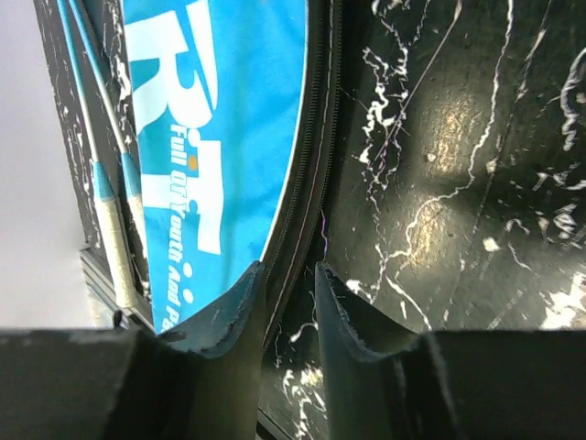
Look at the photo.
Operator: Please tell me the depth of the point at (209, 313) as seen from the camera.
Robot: 91 millimeters
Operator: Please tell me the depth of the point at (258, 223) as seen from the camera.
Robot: 239 millimeters
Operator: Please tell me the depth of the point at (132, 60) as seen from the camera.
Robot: 287 millimeters
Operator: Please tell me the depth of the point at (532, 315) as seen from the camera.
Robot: 160 millimeters
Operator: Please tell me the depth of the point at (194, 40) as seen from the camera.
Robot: 238 millimeters
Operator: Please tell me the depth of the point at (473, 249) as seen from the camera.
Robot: 169 millimeters
